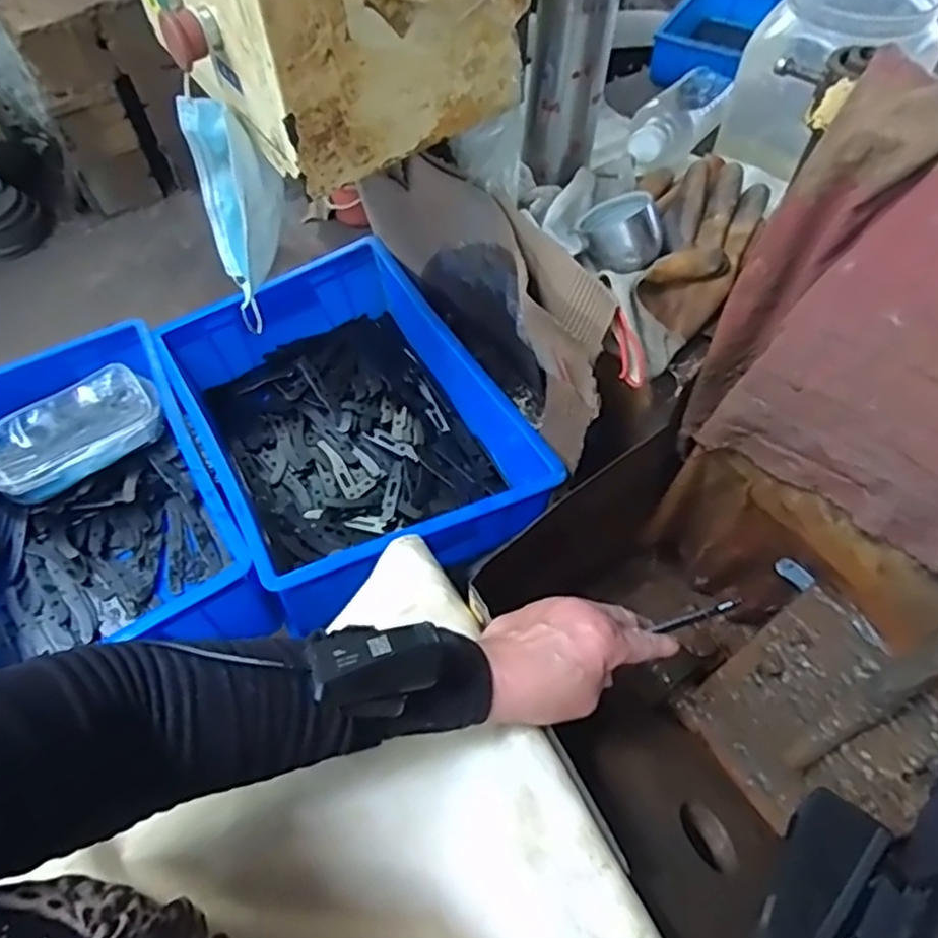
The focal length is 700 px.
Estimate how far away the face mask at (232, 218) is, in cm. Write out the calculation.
Edge pixels: (184, 76), (261, 329)
Physical span ≈ 21.9 cm
Apparent span = √((261 − 184)² + (329 − 76)²) = 264 px
Distance = focal length × physical span ÷ apparent span = 700 × 21.9 ÷ 264 = 58.1 cm
